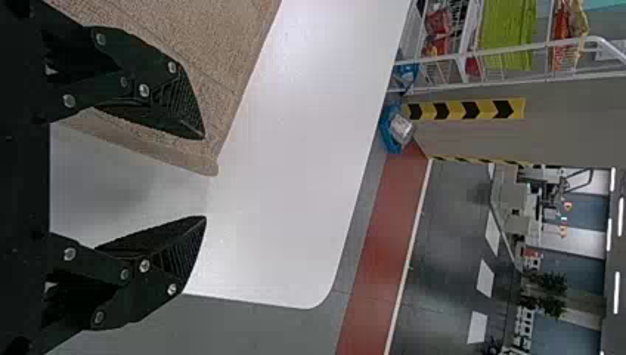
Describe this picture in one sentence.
A black two-fingered gripper reaches over a white table with a brown textured item on it, in a large indoor space that looks turned on its side.
Need to know the nearer one: the spot at pixel <492, 281> or the spot at pixel <513, 156>.
spot at pixel <513, 156>
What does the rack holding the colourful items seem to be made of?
It seems to be made of white-coated metal wire or tubing.
Which sits in front relative to the camera, the wall strip at pixel <455, 110> or the spot at pixel <479, 314>?
wall strip at pixel <455, 110>
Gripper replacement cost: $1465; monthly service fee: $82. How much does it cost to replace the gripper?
$1465
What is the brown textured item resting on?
It is resting on the white table.
